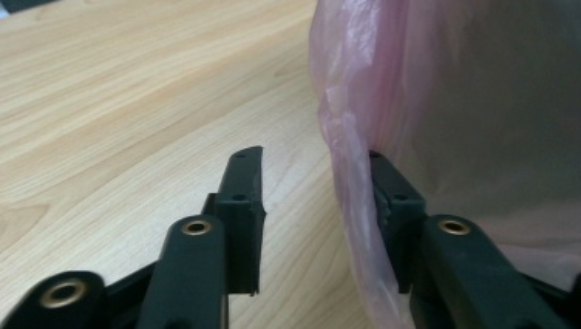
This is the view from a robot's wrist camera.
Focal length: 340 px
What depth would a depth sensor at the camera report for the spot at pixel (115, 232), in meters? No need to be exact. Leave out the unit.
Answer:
0.17
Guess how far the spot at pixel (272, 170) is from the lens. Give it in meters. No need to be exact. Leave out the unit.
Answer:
0.21
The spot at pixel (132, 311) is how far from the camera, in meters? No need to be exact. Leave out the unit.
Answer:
0.07
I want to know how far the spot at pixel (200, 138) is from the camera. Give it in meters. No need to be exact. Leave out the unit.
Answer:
0.21
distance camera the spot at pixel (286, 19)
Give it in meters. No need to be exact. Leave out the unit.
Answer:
0.31
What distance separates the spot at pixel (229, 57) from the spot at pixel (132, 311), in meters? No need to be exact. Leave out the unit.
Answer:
0.23
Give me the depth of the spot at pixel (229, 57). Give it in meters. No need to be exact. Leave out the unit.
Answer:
0.26
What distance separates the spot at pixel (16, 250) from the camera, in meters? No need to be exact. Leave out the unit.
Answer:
0.16
